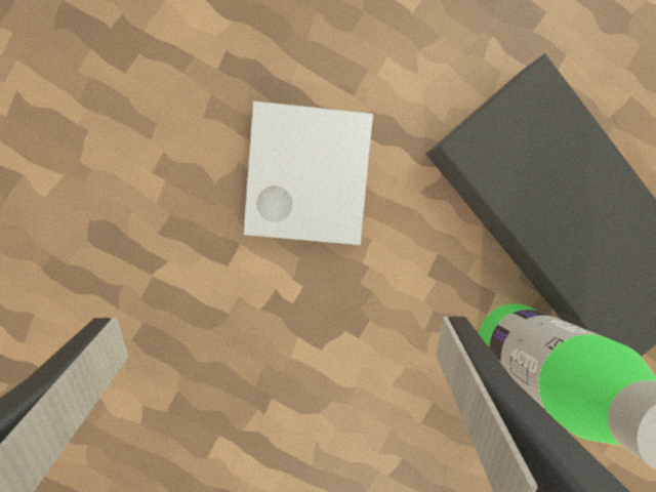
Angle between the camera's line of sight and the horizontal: 85°
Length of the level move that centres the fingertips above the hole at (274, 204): 42 millimetres
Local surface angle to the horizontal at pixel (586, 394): 63°
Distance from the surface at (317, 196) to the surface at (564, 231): 147 millimetres
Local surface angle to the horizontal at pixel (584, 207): 0°
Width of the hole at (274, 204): 22 millimetres
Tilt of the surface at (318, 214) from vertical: 90°
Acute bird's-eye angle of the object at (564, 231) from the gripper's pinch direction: 49°
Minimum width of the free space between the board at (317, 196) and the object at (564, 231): 37 millimetres
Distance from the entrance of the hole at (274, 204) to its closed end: 10 millimetres
